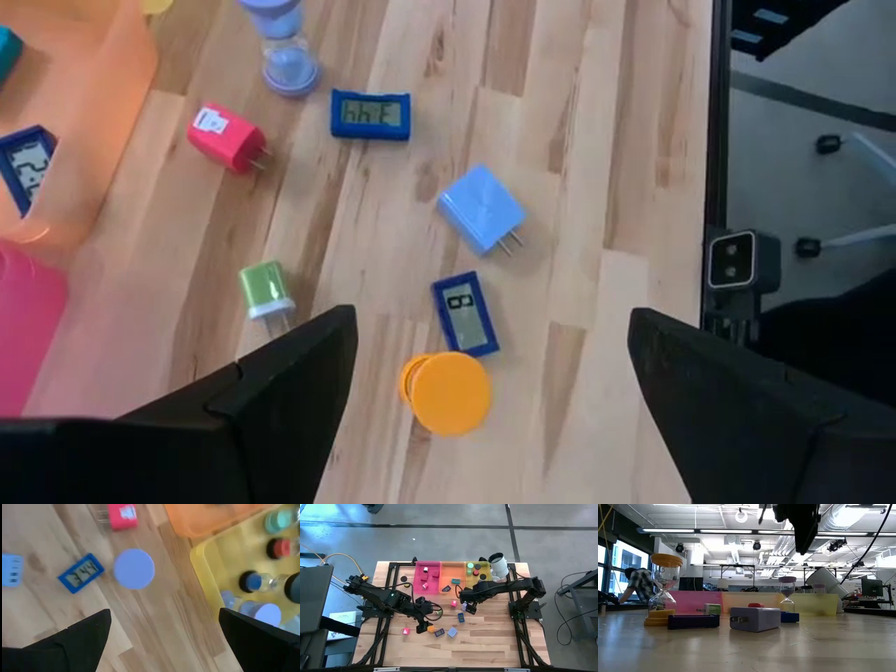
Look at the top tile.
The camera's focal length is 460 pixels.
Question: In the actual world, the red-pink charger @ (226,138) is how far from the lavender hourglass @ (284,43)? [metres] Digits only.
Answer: 0.08

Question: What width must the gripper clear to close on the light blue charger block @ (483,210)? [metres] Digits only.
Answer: 0.05

